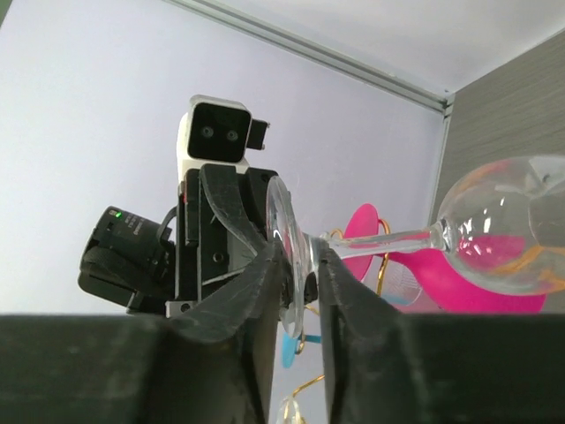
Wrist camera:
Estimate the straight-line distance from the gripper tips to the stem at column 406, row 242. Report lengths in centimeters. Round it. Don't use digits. six centimetres
